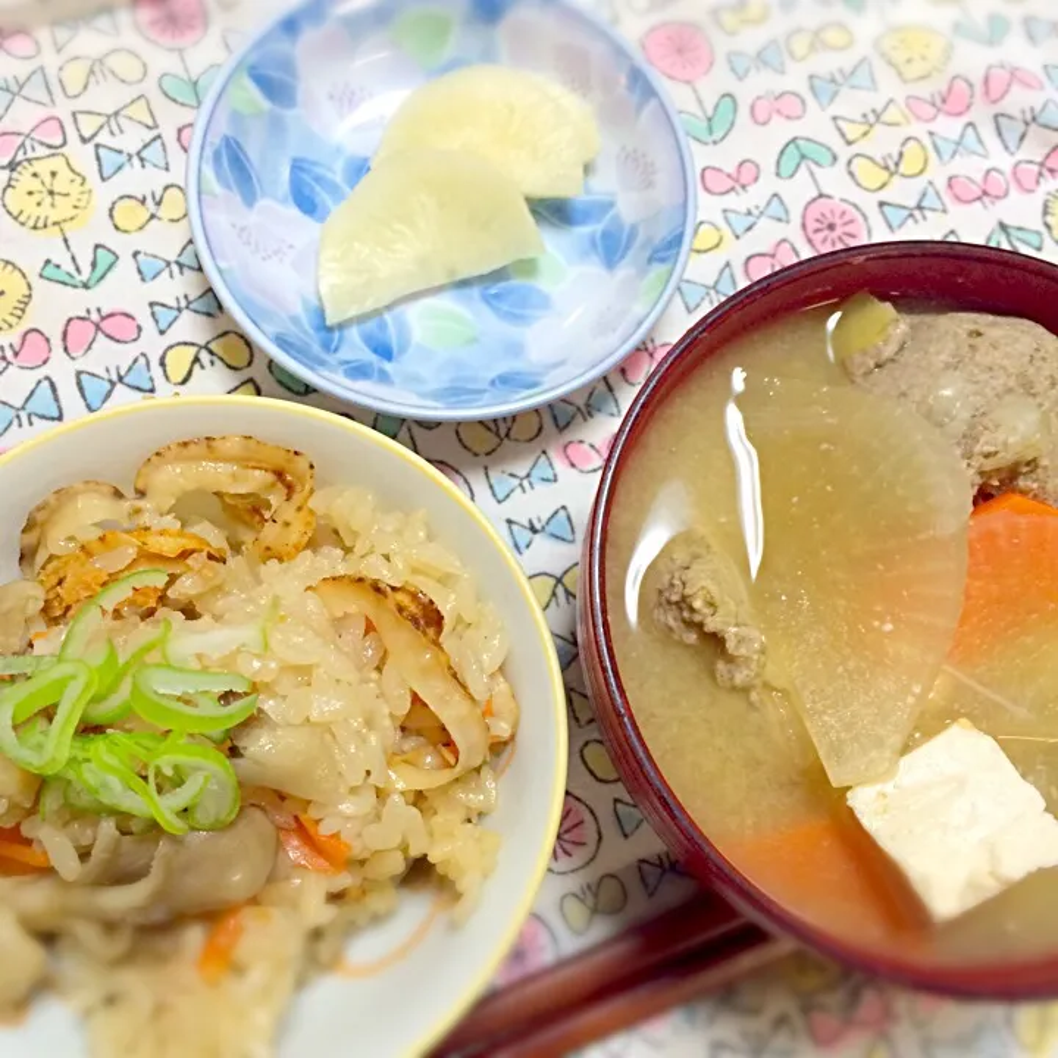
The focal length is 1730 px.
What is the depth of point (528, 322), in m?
0.384
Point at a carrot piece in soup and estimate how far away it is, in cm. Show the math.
Location: (830, 877)
Edges: (723, 844), (923, 920)
Size in pixels = sqrt((923 - 723)^2 + (920 - 844)^2) = 214 px
Physical size: about 3.9 cm
Distance from the camera = focal length * physical size / size in pixels = 1730 * 3.9 / 214 = 31.5 cm
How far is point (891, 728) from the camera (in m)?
0.317
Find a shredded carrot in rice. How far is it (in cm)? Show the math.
Location: (221, 945)
Edges: (206, 980), (243, 904)
Size in pixels = sqrt((243 - 206)^2 + (980 - 904)^2) = 85 px
Physical size: about 1.4 cm
Distance from the camera = focal length * physical size / size in pixels = 1730 * 1.4 / 85 = 28.5 cm
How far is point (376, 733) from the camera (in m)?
0.297
